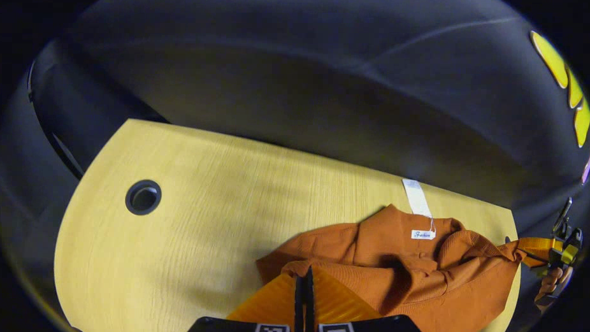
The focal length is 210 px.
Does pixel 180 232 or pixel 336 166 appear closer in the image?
pixel 180 232

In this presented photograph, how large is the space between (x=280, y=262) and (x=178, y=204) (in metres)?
0.148

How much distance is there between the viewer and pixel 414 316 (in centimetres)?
14.5

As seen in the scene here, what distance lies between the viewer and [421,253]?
0.698 feet

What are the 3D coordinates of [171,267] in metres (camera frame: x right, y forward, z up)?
(-0.143, 0.171, -0.124)

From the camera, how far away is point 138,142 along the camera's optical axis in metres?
0.266

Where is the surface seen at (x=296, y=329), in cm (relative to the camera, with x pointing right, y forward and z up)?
(-0.1, 5.9, -7.7)

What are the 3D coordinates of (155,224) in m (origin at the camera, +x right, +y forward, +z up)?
(-0.174, 0.199, -0.076)

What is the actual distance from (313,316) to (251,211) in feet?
0.575

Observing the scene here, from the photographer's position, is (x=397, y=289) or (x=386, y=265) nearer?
(x=397, y=289)

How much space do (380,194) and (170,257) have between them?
0.296 metres

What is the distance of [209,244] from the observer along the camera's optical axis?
0.655 ft

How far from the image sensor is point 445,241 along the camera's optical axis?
0.737 feet

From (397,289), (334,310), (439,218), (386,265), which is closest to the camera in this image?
(334,310)

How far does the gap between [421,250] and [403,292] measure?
102 mm

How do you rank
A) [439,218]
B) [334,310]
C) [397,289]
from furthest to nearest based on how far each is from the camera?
[439,218] > [397,289] > [334,310]

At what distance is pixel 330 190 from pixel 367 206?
0.189ft

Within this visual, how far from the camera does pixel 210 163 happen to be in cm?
26.4

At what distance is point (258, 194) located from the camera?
249 mm

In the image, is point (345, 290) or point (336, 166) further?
point (336, 166)

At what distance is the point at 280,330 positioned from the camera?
0.053 metres

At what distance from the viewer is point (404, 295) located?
0.455 ft

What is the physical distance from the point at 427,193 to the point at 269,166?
0.268m
